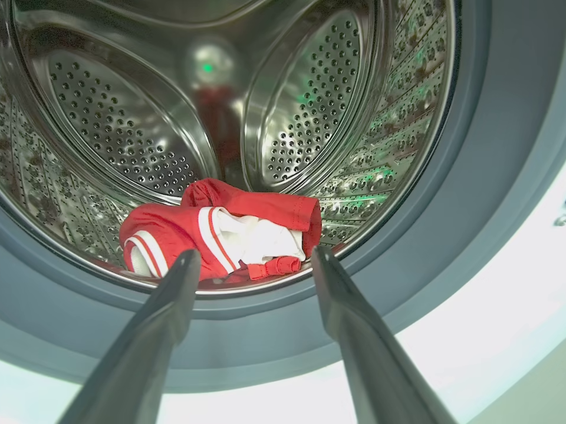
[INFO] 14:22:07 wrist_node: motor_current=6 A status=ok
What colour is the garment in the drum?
The garment is red with white parts.

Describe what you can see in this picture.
The picture looks into a shiny, perforated metal drum with a grey rim, where a crumpled red and white garment rests at the bottom and two dark gripper fingers reach in from below.

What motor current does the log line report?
The log line reports a motor current of 6 A.

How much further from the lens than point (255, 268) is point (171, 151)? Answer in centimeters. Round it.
17cm

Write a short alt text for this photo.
A bundle of clothing lies at the bottom of a metal washing machine drum, with two dark gripper fingers in front.

